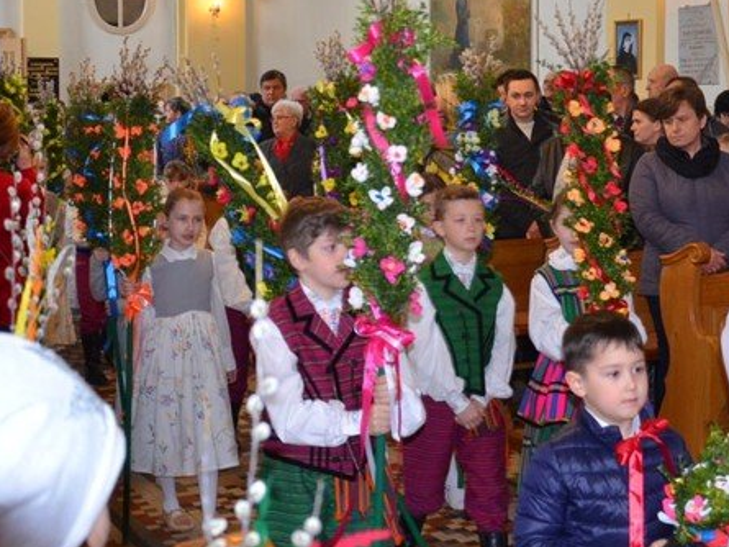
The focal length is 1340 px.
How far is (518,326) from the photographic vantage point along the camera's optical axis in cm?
691

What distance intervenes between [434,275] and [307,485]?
139cm

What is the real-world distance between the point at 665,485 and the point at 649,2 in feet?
34.5

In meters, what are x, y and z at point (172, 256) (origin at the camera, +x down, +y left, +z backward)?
(-0.08, 0.87, -6.29)

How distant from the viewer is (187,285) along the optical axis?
6234 millimetres

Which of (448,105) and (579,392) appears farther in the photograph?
(448,105)

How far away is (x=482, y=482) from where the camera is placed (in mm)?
5016

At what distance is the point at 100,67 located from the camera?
19.6 metres

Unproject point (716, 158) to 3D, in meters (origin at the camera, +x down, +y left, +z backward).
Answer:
(-0.55, -1.70, -6.33)

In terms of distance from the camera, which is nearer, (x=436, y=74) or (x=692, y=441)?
(x=692, y=441)

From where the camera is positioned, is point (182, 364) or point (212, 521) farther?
point (182, 364)

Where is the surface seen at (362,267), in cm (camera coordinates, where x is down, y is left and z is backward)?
(-2, 0, -357)

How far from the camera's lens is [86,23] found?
19.7 m

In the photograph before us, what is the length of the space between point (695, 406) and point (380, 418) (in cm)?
241

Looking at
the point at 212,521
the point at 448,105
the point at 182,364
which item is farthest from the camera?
the point at 448,105

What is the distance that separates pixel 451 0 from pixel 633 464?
14.1 m

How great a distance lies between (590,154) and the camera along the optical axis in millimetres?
5331

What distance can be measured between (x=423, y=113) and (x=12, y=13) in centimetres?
1672

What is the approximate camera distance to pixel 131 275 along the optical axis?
251 inches

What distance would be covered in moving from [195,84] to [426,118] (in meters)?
2.37

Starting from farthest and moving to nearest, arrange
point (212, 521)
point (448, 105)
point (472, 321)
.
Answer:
point (448, 105) > point (472, 321) > point (212, 521)

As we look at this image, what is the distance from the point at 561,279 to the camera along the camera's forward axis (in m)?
5.21

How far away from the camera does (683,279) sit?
5630 millimetres
